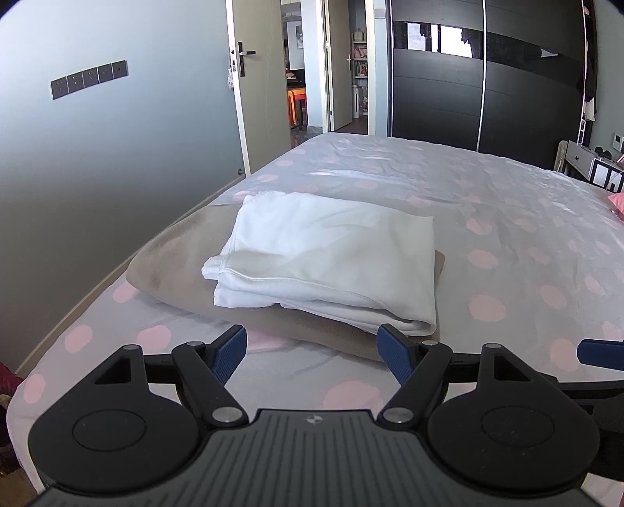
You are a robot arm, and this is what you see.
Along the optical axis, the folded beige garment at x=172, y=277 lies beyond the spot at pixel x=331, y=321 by eight centimetres.
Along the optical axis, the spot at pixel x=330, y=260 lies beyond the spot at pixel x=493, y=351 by thirty centimetres.
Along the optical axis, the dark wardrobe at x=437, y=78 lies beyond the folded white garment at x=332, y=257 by one hundred thirty-eight centimetres.
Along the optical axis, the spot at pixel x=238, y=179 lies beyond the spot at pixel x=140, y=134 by seventy-nine centimetres.
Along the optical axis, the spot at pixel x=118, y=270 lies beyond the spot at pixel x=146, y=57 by twenty-nine centimetres.
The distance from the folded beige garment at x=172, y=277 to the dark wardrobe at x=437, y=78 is two hundred twenty-six centimetres.
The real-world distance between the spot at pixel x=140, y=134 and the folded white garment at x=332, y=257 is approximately one hundred forty-one centimetres.
